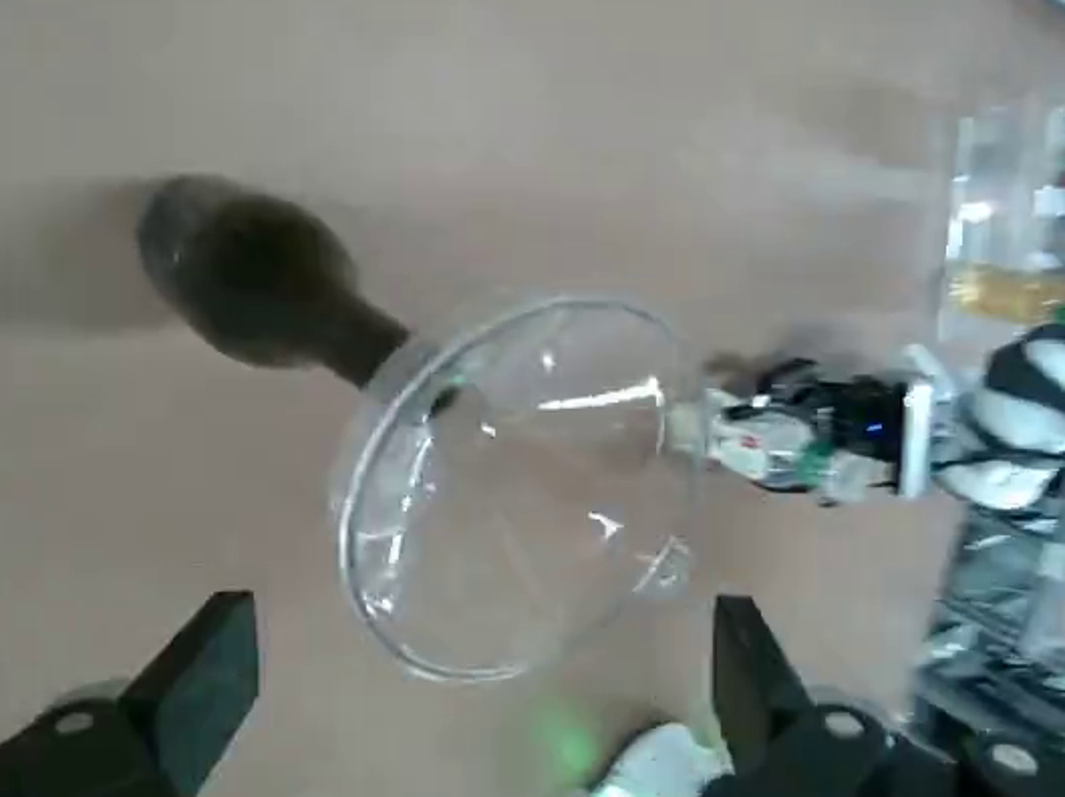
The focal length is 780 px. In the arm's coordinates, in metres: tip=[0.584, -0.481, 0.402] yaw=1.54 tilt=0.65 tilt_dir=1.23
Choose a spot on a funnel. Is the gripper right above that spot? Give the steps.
Funnel: at (506, 486)
Where the gripper would land: (388, 512)
Error right in the picture ≈ 0.036 m
Error up in the picture ≈ -0.005 m, ignoring height (the point only appears above the landing spot because of the viewpoint)
Picture right, in the arm's axes = (cos(yaw), sin(yaw)) = (cos(1.54), sin(1.54)) = (0.031, 1.000)
Picture up, in the arm's axes = (-sin(yaw), cos(yaw)) = (-1.000, 0.031)
Move = error right × picture right + error up × picture up = 0.036 × (0.031, 1.000) + (-0.005) × (-1.000, 0.031) = (0.006, 0.036) m
Goal = tip + move = (0.584, -0.481) + (0.006, 0.036) = (0.590, -0.445) m
Length of the move = √(0.006² + 0.036²) = 0.036 m
Lined up (within 0.02 m)? 0.036 ≥ 0.02, so no
